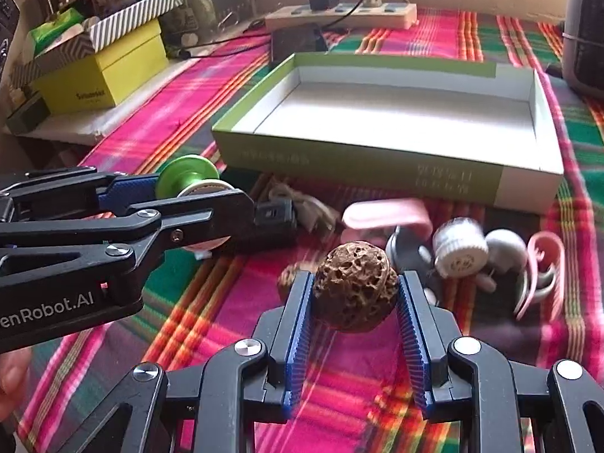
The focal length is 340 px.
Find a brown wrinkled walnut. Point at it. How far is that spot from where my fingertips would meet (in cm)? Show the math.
Where the fingertips would meet: at (355, 289), depth ≈ 12.9 cm
Brown wrinkled walnut: at (356, 282), depth ≈ 10.5 cm
Ahead = object depth - fingertip depth = 10.5 - 12.9 = -2.4 cm
Right of the fingertips ≈ 0.0 cm
Down from the fingertips ≈ -0.9 cm
Total distance = √(ahead² + right² + down²) = √((-2.4)² + 0.0² + (-0.9)²) = 2.6 cm
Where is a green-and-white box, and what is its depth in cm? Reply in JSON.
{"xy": [425, 126], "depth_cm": 27.3}
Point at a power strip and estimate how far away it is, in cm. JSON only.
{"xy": [397, 15], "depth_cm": 46.0}
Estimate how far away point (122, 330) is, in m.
0.163
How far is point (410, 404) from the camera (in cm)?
12.9
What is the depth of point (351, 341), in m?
0.154
